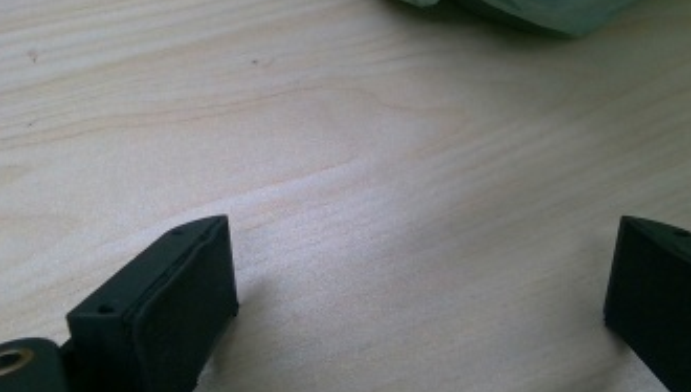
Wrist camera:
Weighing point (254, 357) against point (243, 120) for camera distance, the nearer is point (254, 357).
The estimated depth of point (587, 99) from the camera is 13 cm.
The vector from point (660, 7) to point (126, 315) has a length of 17 cm.
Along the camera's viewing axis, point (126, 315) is 6 cm out.
